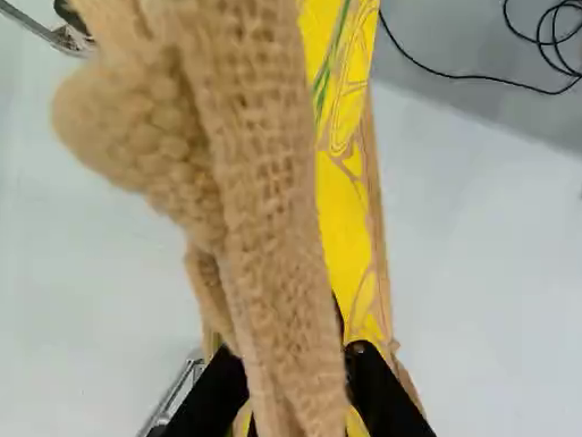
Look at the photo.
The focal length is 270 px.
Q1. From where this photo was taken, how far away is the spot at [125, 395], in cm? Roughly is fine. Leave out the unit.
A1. 85

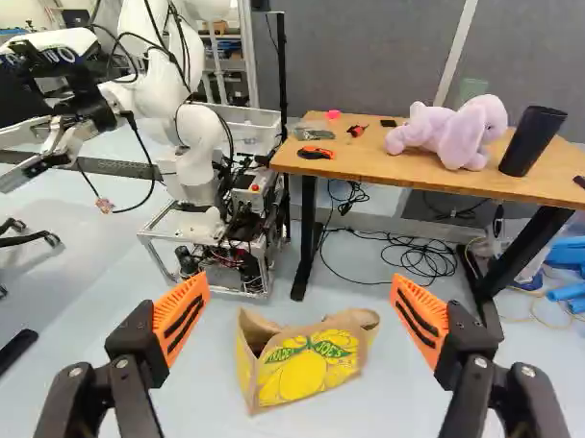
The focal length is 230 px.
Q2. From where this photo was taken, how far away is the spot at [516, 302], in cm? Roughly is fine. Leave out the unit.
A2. 107

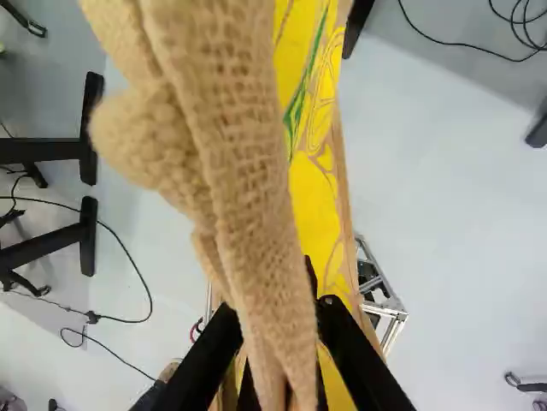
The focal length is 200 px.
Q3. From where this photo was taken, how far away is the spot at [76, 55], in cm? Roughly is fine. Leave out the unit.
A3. 100

